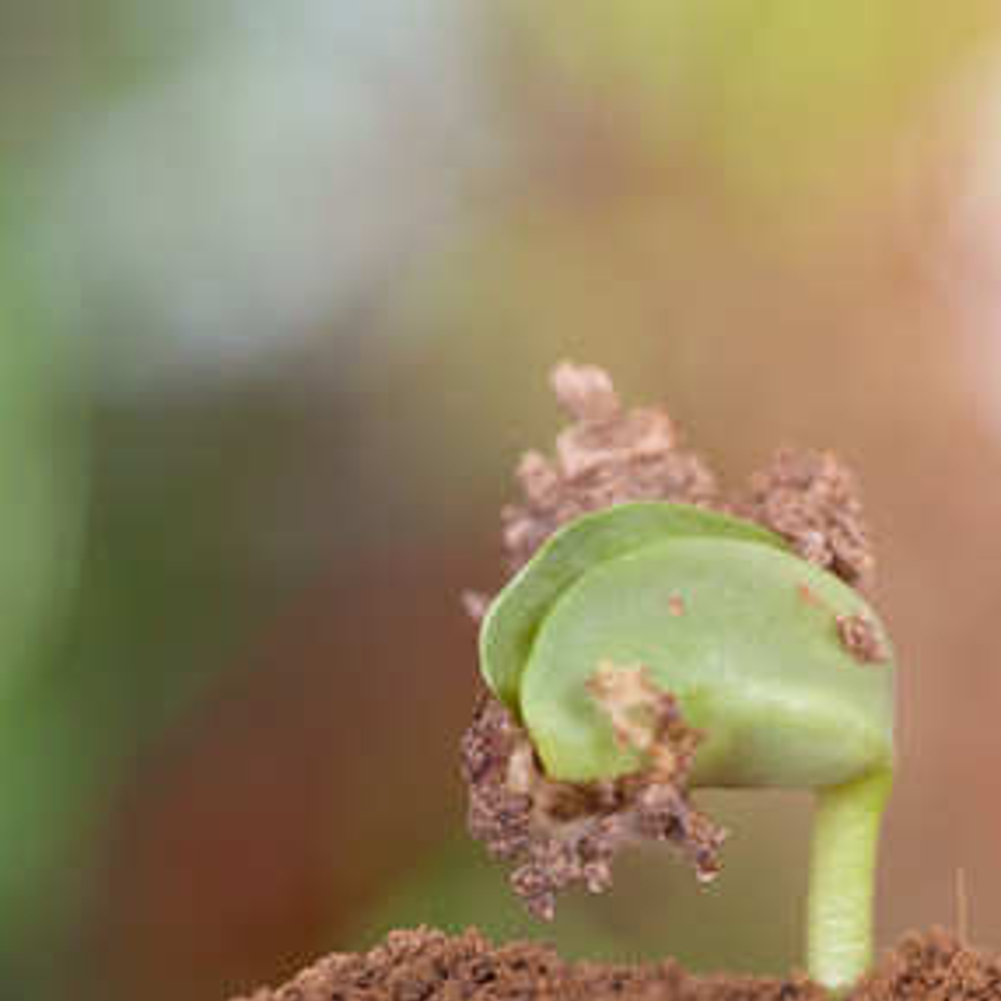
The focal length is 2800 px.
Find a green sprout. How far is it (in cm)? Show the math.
Position in the image: (719, 677)
Edges: (544, 547), (876, 820)
Apparent size = sqrt((876 - 544)^2 + (820 - 547)^2) = 430 px
Physical size ≈ 1.7 cm
Depth = focal length * physical size / apparent size = 2800 * 1.7 / 430 = 11.1 cm
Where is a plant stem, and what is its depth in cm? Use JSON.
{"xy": [845, 880], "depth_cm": 12.2}
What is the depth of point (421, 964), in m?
0.114
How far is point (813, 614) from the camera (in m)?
0.115
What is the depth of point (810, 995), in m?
0.119
